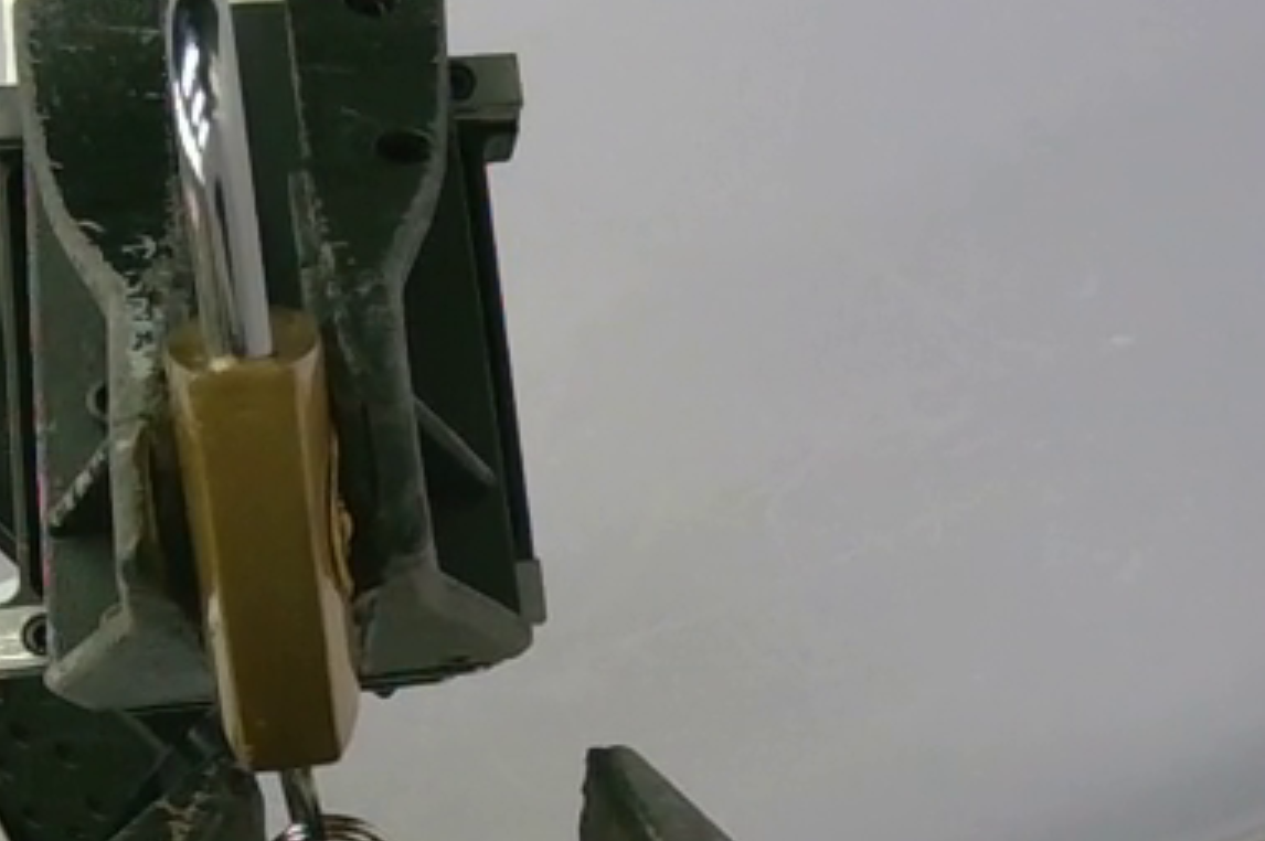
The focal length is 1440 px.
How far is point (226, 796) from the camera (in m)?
0.129
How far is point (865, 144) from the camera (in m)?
0.714
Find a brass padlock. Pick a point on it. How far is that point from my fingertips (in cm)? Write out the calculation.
Where the fingertips would meet: at (419, 779), depth ≈ 14.9 cm
Brass padlock: at (253, 422), depth ≈ 10.6 cm
Ahead = object depth - fingertip depth = 10.6 - 14.9 = -4.3 cm
Right of the fingertips ≈ -1.2 cm
Down from the fingertips ≈ -3.2 cm
Total distance = sqrt(ahead^2 + right^2 + down^2) = sqrt((-4.3)^2 + (-1.2)^2 + (-3.2)^2) = 5.5 cm
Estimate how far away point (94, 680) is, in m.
0.165
